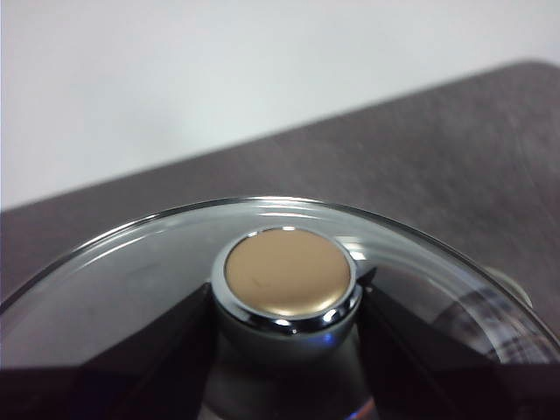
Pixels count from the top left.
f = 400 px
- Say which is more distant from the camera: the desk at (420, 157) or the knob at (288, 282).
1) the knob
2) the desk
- 2
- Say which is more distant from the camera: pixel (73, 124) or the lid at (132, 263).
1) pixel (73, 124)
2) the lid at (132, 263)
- 1
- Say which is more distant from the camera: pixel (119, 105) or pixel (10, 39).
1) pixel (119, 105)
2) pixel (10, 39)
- 1
